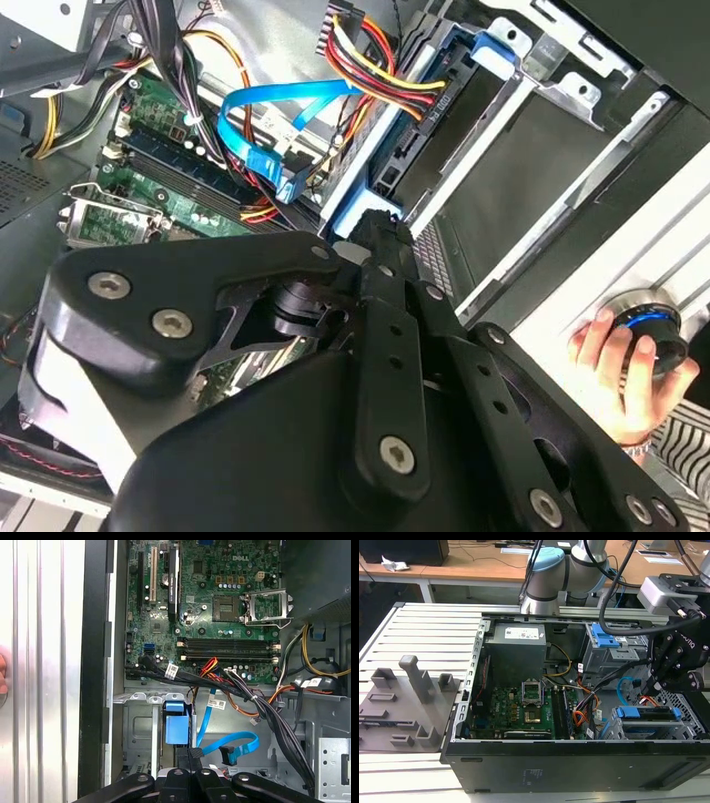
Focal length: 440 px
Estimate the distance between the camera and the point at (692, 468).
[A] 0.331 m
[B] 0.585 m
B
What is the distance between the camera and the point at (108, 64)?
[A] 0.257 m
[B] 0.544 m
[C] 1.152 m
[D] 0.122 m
A
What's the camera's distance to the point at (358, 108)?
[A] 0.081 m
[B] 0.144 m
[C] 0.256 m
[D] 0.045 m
C
